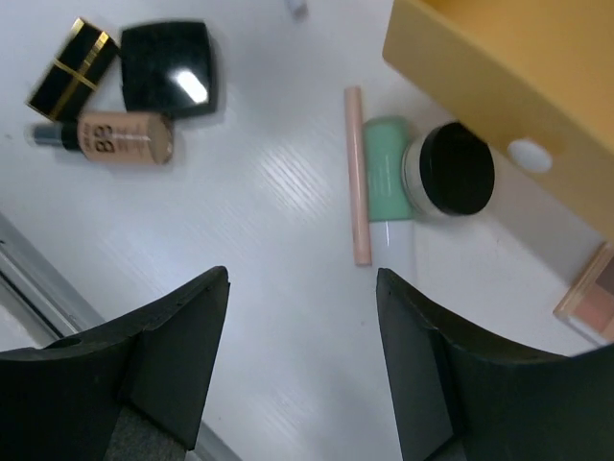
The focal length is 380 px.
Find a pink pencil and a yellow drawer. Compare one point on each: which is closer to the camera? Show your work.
Pink pencil: at (359, 191), depth ~ 27.4 cm
Yellow drawer: at (557, 64), depth ~ 20.5 cm
Depths: 20.5 < 27.4
Closer to the camera: yellow drawer
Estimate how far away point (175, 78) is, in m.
0.266
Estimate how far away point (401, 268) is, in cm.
25.5
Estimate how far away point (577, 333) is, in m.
0.276
